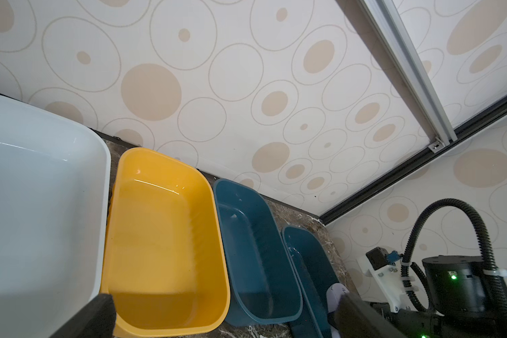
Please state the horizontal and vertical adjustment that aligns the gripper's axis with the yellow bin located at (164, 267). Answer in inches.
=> Left 3.4 inches, down 6.8 inches.
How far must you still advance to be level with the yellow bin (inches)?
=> About 7.1 inches.
